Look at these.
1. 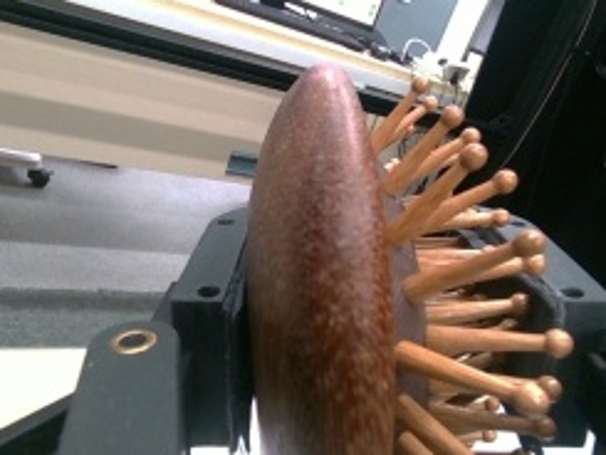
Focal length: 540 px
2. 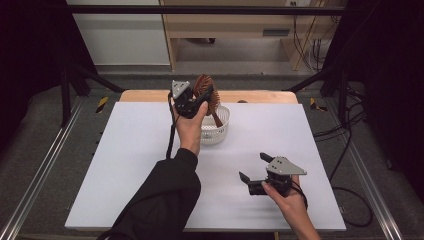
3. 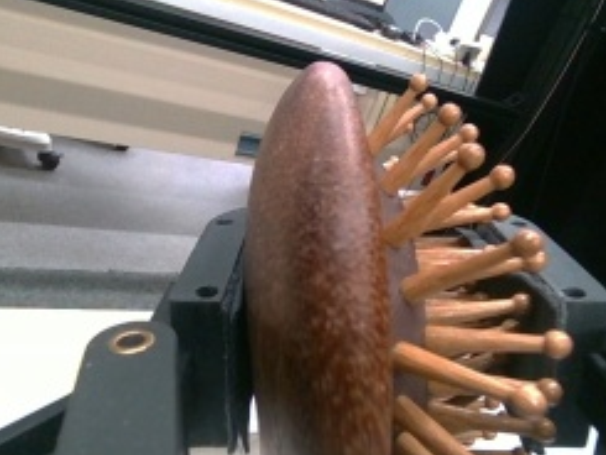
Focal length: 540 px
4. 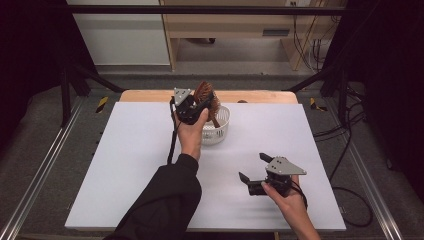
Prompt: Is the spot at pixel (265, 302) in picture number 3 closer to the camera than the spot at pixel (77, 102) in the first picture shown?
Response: Yes.

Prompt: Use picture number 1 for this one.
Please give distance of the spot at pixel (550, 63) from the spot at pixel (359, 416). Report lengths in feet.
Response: 4.4

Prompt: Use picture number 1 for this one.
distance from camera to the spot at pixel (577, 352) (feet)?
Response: 0.3

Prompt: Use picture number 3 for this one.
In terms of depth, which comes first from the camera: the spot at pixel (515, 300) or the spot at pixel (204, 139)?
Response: spot at pixel (515, 300)

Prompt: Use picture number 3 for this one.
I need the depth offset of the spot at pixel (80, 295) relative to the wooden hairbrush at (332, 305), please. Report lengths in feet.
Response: 4.0

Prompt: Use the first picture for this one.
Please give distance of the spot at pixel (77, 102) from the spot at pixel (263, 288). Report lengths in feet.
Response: 4.2

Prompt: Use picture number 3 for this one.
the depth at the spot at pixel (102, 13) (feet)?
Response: 2.8

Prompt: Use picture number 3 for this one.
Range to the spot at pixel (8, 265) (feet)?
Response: 4.2

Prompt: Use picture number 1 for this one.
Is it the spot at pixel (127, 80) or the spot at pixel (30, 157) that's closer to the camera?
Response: spot at pixel (127, 80)

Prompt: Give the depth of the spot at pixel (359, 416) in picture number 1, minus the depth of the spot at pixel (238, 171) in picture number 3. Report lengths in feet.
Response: -7.0

